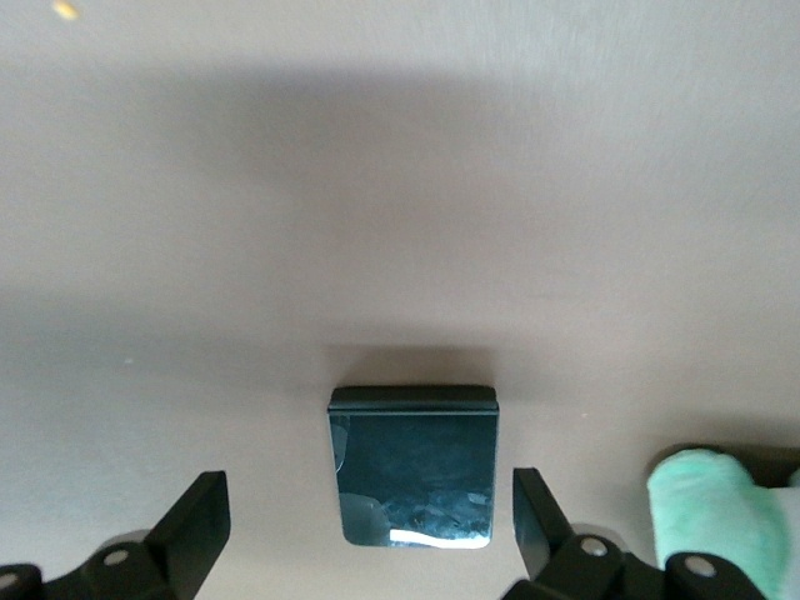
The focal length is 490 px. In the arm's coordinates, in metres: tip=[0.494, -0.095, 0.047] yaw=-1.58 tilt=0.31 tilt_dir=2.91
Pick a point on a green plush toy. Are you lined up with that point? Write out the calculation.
Green plush toy: at (709, 509)
Going straight down, the gripper lands at: (382, 406)
Gap right in the picture ≈ 0.129 m
Gap up in the picture ≈ -0.030 m
Picture right, in the arm's axes = (cos(yaw), sin(yaw)) = (cos(-1.58), sin(-1.58)) = (-0.009, -1.000)
Picture up, in the arm's axes = (-sin(yaw), cos(yaw)) = (1.000, -0.009)
Move = gap right · picture right + gap up · picture up = 0.129 · (-0.009, -1.000) + (-0.030) · (1.000, -0.009) = (-0.031, -0.129) m
New position = tip + move = (0.494, -0.095) + (-0.031, -0.129) = (0.463, -0.224) m
Length of the move = √((-0.031)² + (-0.129)²) = 0.133 m
Lined up (within 0.02 m)? 0.133 ≥ 0.02, so no
